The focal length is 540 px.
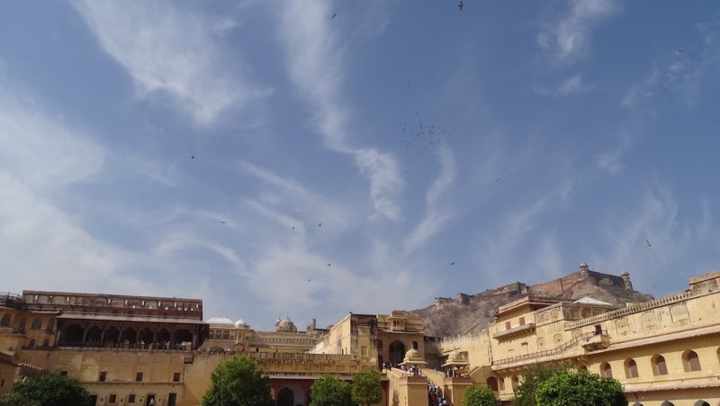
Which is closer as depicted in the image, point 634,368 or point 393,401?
point 634,368

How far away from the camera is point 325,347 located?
59562 mm

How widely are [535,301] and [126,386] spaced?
105 feet

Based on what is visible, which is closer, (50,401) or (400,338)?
(50,401)

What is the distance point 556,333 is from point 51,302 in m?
40.3

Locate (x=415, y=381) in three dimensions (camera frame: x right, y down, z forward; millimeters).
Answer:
(3784, 12181, 36594)

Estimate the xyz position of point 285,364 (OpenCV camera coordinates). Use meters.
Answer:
(-5.87, 12.73, 42.31)

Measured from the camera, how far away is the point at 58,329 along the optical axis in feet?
140

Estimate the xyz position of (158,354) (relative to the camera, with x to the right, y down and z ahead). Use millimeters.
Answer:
(-15547, 11686, 41375)

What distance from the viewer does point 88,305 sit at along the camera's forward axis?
4544 cm

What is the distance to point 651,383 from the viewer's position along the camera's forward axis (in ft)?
92.1

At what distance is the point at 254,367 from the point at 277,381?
6749 mm

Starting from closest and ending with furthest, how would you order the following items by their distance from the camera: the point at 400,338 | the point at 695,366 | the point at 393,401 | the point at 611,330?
the point at 695,366 → the point at 611,330 → the point at 393,401 → the point at 400,338

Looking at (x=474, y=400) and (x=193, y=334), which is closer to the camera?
(x=474, y=400)

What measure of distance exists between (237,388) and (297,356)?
1013 cm

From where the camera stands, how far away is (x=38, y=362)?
39500 mm

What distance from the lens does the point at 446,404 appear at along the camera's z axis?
120 feet

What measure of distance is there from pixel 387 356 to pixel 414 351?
9.97 m

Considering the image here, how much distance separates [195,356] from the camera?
137ft

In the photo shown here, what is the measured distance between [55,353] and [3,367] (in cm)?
1057

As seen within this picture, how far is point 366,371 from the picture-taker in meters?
42.5

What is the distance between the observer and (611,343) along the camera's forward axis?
103 feet

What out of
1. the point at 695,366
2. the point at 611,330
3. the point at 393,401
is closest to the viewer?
the point at 695,366
